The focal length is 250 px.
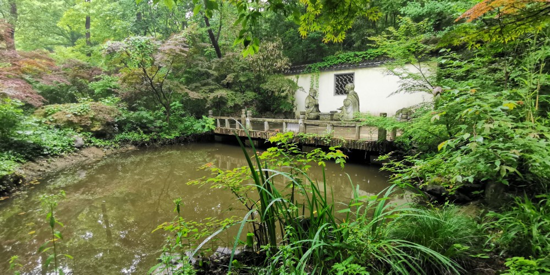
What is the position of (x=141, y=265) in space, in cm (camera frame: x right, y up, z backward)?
(-129, -124, -241)

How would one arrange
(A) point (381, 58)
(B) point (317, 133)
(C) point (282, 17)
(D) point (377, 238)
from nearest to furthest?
(D) point (377, 238), (B) point (317, 133), (A) point (381, 58), (C) point (282, 17)

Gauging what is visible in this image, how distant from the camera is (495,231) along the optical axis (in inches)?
66.0

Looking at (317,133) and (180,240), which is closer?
(180,240)

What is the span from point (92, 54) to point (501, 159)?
1460 cm

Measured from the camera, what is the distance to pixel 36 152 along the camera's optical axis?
5.79 meters

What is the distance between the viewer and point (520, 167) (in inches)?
67.3

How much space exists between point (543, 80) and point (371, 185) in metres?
2.82

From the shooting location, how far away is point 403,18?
5223 mm

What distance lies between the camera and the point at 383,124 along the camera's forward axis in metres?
5.00

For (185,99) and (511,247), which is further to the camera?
(185,99)

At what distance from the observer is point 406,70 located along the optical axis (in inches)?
202

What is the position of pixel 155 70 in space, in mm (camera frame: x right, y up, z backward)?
(-4030, 2280, -8414)

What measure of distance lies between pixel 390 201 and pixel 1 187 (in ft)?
21.4

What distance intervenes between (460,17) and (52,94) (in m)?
11.6

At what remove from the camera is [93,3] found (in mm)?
12266

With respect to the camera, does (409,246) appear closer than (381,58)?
Yes

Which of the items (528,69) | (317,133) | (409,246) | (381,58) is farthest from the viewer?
(381,58)

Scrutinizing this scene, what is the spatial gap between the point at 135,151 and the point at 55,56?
6.64 metres

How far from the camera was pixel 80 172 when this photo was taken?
5.69 meters

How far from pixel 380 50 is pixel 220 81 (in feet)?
22.0

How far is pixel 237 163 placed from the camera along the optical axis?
6.60 meters

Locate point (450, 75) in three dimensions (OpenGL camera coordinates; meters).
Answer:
(3.23, 1.14, -4.57)
